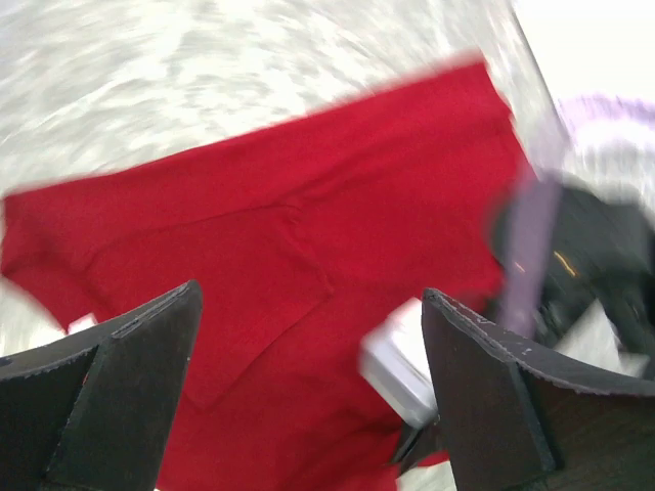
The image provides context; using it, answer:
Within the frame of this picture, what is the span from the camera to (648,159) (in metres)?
0.697

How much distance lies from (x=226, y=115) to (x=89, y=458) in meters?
0.428

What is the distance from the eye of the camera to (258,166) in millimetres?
446

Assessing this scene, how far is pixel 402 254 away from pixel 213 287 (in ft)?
0.726

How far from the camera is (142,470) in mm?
104

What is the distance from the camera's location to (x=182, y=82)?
0.449 m

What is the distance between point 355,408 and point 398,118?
14.15 inches

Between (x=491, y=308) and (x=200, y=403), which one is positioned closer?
(x=491, y=308)

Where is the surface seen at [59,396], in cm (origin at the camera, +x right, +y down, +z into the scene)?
(-4.8, 2.7, 7.2)

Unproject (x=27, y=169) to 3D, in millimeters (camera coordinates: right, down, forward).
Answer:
(-283, -75, 375)

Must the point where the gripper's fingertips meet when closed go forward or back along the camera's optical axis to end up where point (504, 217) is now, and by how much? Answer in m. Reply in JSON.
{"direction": "forward", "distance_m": 0.058}

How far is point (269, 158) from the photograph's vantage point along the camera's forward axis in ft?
1.486

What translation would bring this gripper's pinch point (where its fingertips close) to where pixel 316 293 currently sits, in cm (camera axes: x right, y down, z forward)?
(-0.4, 3.1, 28.2)

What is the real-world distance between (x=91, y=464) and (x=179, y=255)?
331 mm

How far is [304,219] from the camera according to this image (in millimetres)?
449

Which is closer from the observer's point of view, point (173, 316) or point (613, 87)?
point (173, 316)

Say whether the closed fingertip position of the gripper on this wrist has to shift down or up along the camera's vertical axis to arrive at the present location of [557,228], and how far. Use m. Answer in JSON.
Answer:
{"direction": "up", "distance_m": 0.027}

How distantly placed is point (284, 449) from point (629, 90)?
838 mm

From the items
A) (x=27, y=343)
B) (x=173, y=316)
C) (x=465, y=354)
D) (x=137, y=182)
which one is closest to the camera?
(x=465, y=354)

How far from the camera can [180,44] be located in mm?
459

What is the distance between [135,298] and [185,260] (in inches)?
2.26

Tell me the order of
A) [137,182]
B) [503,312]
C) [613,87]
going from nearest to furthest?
[503,312] < [137,182] < [613,87]

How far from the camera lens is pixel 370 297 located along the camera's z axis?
0.453 meters

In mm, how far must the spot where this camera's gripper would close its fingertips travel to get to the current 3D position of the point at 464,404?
66

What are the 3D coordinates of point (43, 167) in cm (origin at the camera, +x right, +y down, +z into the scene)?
(-27.1, -7.8, 38.0)

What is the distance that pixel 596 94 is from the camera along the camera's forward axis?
694mm

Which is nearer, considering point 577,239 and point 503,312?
point 577,239
